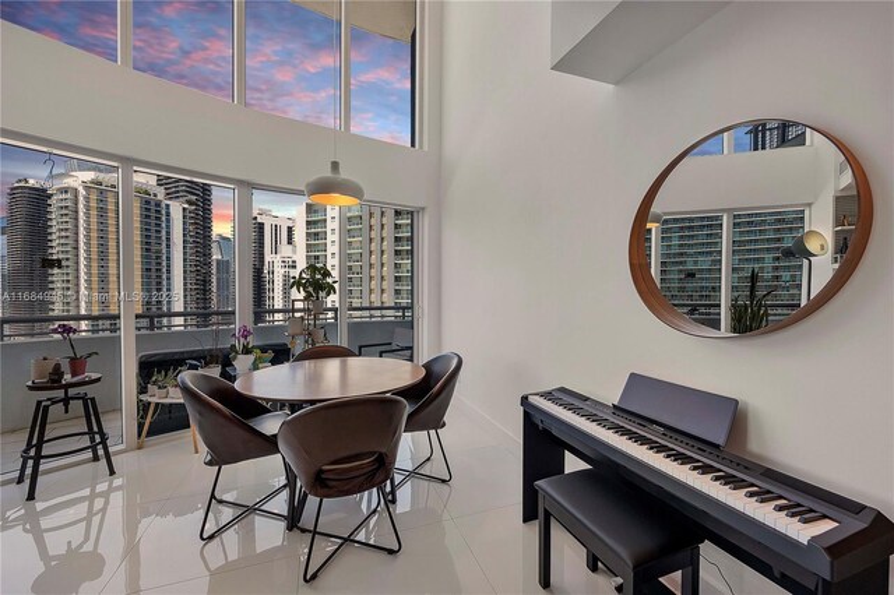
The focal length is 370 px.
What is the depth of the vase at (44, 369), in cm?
263.9
